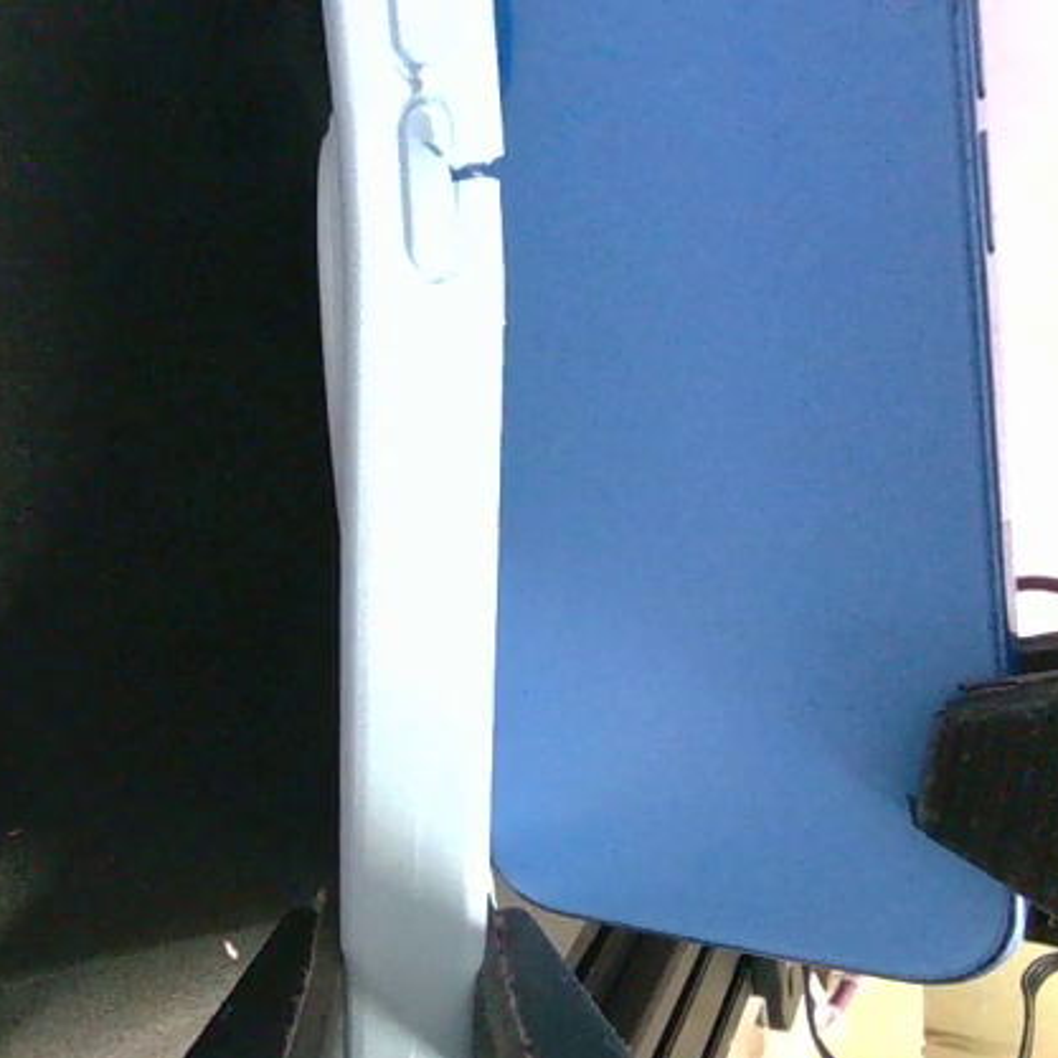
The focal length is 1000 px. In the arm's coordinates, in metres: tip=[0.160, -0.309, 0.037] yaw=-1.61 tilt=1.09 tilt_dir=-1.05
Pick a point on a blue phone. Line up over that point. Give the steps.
Blue phone: at (757, 551)
Going straight down, the gripper lands at: (180, 915)
Offset right in the picture ≈ 0.030 m
Offset up in the picture ≈ 0.041 m
Picture right, in the arm's axes = (cos(yaw), sin(yaw)) = (cos(-1.61), sin(-1.61)) = (-0.039, -0.999)
Picture up, in the arm's axes = (-sin(yaw), cos(yaw)) = (0.999, -0.039)
Move = offset right × picture right + offset up × picture up = 0.030 × (-0.039, -0.999) + 0.041 × (0.999, -0.039) = (0.040, -0.032) m
Goal = tip + move = (0.160, -0.309) + (0.040, -0.032) = (0.200, -0.341) m
Distance to move = √(0.040² + (-0.032)²) = 0.051 m
Lined up before moving (within 0.02 m)? 0.051 ≥ 0.02, so no
